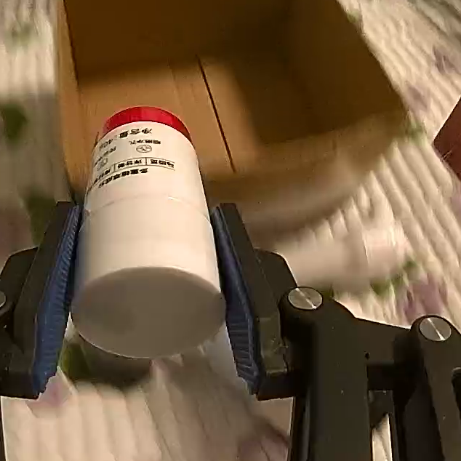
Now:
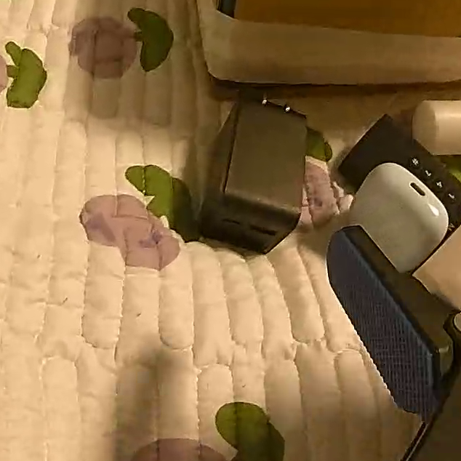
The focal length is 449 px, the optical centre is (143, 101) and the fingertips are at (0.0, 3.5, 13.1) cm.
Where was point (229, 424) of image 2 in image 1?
out of view
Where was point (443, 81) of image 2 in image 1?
[295, 219]
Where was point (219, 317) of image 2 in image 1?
[103, 439]
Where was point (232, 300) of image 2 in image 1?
[111, 426]
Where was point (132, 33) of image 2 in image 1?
[24, 210]
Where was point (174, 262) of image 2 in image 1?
[67, 403]
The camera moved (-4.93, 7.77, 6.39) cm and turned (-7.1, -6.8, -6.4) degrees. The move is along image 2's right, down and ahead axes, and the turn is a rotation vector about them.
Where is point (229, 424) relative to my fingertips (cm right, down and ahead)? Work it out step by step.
Match in image 1: out of view, so can't triangulate
Depth by eye ≈ 13.2 cm
Right of the camera ≈ 3.2 cm
Down from the camera ≈ 11.9 cm
Offset = (right, down, depth) - fingertips = (3.2, 11.9, 13.2) - (0.0, 3.5, 13.1) = (3.2, 8.4, 0.1) cm
Between the fingers? no
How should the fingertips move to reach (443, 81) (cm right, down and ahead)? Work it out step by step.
Match in image 1: (295, 219)
Lens distortion: too large to triangulate
Depth by eye ≈ 23.5 cm
Right of the camera ≈ 18.9 cm
Down from the camera ≈ -1.3 cm
Offset = (right, down, depth) - fingertips = (18.9, -1.3, 23.5) - (0.0, 3.5, 13.1) = (18.9, -4.8, 10.4) cm
Between the fingers? no
